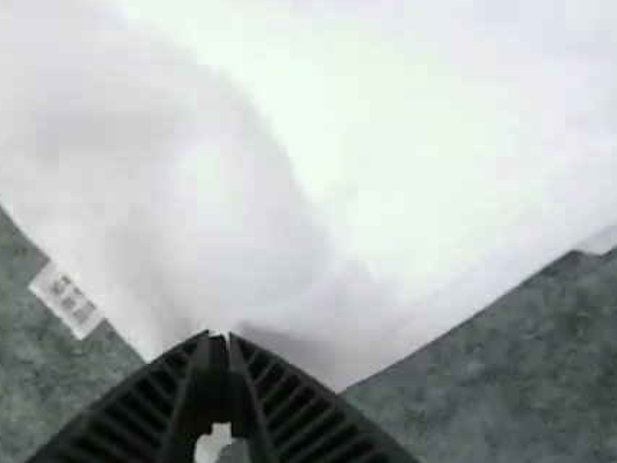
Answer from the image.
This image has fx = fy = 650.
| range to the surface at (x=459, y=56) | 140mm |
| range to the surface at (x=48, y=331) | 172mm |
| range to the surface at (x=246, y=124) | 147mm |
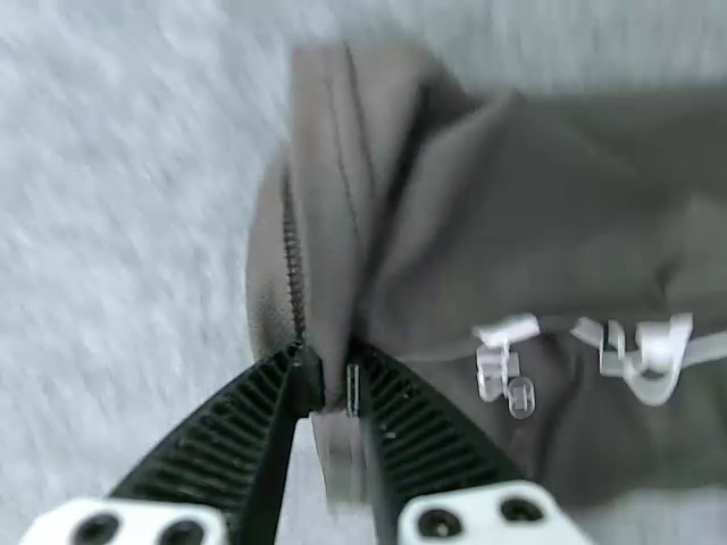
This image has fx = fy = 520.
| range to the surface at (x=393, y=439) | 91mm |
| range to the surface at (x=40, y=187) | 195mm |
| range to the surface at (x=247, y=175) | 194mm |
